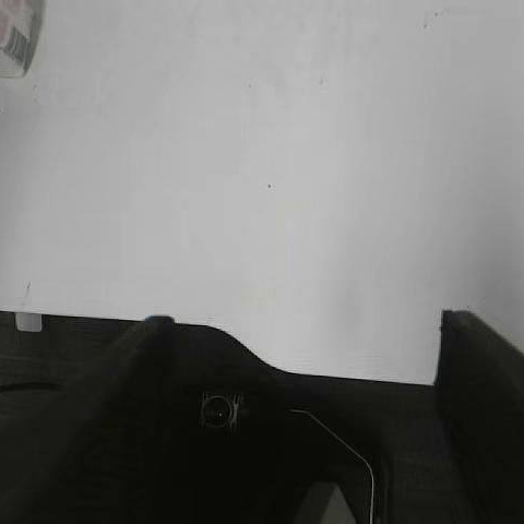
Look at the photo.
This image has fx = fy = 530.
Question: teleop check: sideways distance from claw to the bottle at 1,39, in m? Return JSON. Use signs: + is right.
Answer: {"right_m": -0.20}

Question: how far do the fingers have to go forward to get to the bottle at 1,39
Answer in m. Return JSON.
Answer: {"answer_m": 0.29}

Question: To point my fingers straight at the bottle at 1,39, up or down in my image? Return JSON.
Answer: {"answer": "up"}

